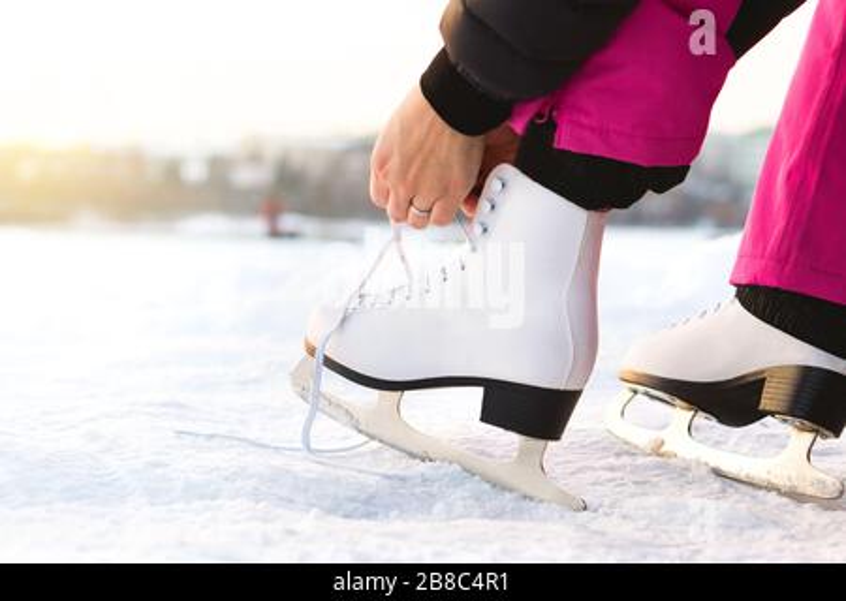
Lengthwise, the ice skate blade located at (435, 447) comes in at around 28 cm.
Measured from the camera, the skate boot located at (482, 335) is 147 cm away.
